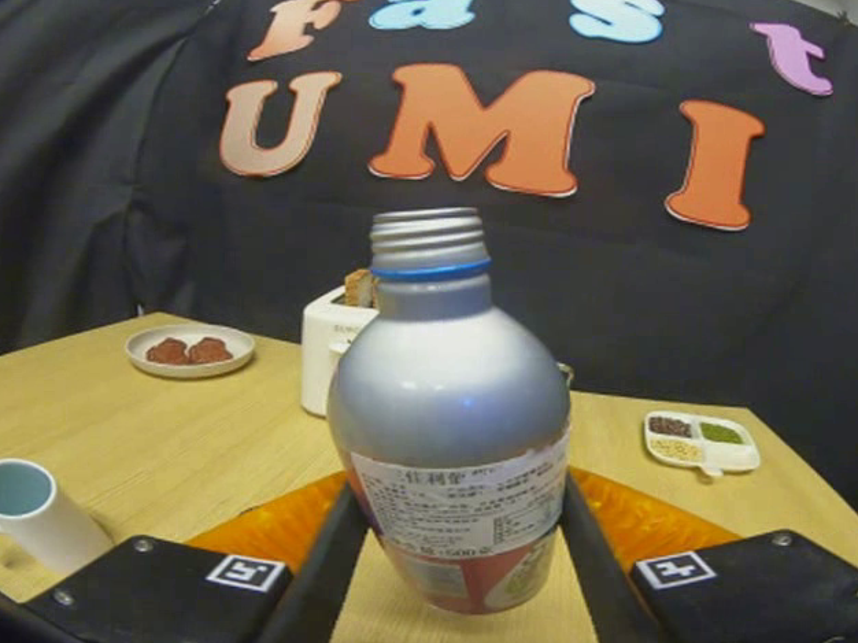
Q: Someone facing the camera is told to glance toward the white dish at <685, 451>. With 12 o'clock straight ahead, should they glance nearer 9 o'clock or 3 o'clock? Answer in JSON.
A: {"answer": "9 o'clock"}
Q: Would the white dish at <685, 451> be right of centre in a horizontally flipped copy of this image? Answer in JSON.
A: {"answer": "no"}
